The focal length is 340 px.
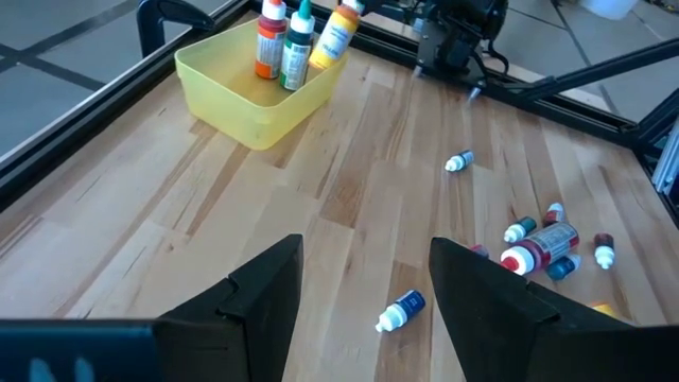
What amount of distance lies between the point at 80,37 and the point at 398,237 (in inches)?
86.28

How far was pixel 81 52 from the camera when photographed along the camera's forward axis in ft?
5.571

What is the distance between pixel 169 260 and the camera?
0.280 m

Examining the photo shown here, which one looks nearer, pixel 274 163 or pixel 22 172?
pixel 22 172

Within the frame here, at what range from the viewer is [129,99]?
14.84 inches

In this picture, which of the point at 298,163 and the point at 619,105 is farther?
the point at 619,105

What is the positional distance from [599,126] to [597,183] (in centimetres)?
15.6

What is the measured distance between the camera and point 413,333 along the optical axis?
0.958 ft

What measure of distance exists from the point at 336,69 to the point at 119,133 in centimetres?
25.9

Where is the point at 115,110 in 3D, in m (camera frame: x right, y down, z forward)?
(-0.240, -0.088, 0.361)

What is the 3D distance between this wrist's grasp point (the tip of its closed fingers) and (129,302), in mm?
227

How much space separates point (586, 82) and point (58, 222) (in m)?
0.719

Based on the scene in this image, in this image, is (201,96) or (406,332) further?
(201,96)

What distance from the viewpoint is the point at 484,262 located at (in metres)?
0.085

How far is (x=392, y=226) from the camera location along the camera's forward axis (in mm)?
363

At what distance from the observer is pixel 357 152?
1.399ft

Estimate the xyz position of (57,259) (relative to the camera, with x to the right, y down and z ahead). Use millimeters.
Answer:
(-216, 50, 259)

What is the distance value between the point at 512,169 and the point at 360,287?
314 millimetres

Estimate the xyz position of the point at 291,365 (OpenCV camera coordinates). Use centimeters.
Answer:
(-3.7, 12.6, 25.2)

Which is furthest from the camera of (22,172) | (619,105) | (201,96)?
(619,105)

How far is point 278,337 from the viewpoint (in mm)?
77

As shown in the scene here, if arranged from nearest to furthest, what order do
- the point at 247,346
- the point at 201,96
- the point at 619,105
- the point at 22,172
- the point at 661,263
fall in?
1. the point at 247,346
2. the point at 22,172
3. the point at 201,96
4. the point at 661,263
5. the point at 619,105

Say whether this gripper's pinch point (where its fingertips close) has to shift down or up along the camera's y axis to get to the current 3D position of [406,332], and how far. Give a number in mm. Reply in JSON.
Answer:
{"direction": "down", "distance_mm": 99}

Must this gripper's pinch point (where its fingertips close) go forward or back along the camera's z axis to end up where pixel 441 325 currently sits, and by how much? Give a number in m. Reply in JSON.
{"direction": "forward", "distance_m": 0.194}

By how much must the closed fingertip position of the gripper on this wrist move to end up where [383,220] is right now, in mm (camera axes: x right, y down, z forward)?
(34, 9, 256)

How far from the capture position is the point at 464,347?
8.5 centimetres

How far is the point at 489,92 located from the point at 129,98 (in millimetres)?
553
